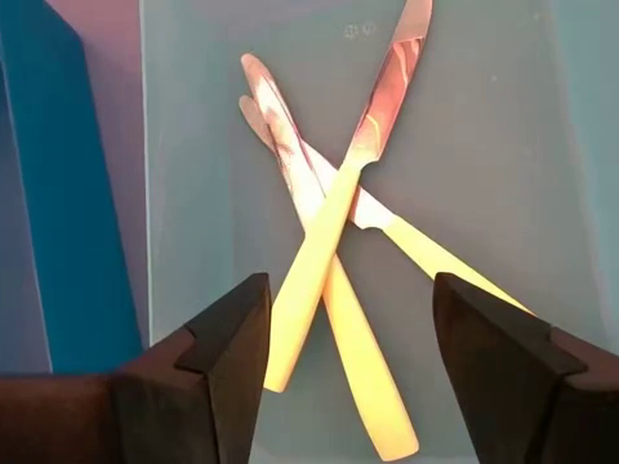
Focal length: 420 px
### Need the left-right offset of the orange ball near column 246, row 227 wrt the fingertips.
can't see any orange ball

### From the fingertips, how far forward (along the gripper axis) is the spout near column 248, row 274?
not in this picture

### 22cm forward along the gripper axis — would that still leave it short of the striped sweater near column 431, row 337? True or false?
no striped sweater visible

